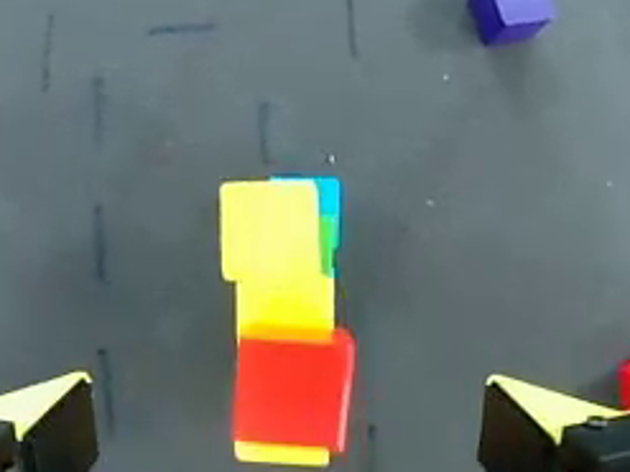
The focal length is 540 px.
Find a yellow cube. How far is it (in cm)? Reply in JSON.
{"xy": [269, 215], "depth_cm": 16.6}
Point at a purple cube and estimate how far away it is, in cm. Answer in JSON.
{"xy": [511, 8], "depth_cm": 23.4}
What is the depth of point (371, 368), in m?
0.25
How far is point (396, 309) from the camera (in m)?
0.25
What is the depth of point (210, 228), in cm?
25.5
